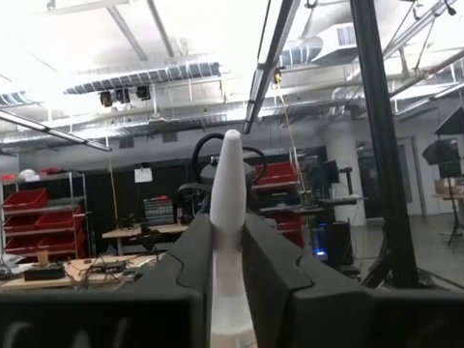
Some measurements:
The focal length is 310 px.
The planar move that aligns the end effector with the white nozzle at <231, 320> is 1 millimeter right and 28 millimeters down.
